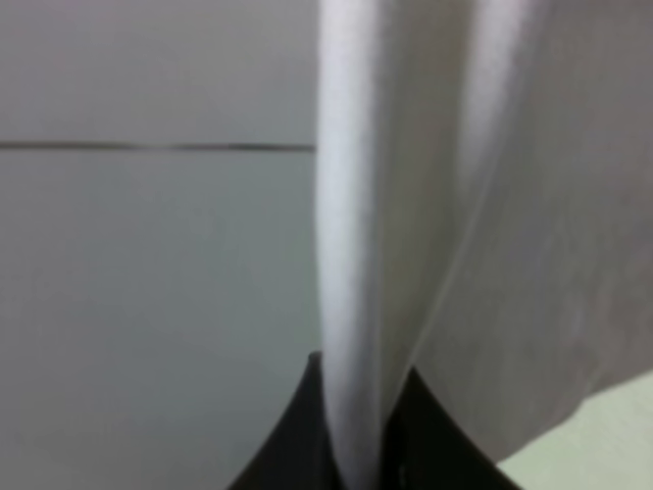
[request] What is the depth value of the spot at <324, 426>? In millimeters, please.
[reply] 94 mm
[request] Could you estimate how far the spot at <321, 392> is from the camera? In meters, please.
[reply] 0.103 m
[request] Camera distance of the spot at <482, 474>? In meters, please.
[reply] 0.082 m
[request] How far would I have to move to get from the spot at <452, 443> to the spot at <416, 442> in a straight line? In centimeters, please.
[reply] 0.5 cm
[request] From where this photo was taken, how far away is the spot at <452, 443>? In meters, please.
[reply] 0.089 m
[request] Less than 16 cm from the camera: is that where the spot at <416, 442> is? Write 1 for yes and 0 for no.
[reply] 1
